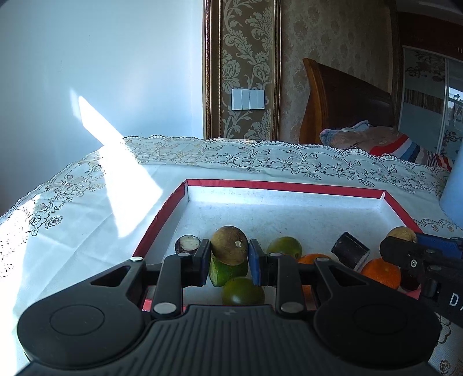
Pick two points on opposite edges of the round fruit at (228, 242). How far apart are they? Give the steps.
Physical size ≈ 2.8 cm
Edges: (228, 226), (228, 265)
Apparent size = 265 - 226 = 39 px
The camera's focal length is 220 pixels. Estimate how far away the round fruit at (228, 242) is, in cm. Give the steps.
Distance = focal length * physical size / apparent size = 220 * 2.8 / 39 = 15.8 cm
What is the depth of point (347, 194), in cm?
28.4
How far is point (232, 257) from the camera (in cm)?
14.2
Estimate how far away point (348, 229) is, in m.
0.250
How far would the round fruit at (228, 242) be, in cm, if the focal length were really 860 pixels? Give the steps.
Distance = focal length * physical size / apparent size = 860 * 2.8 / 39 = 61.7 cm
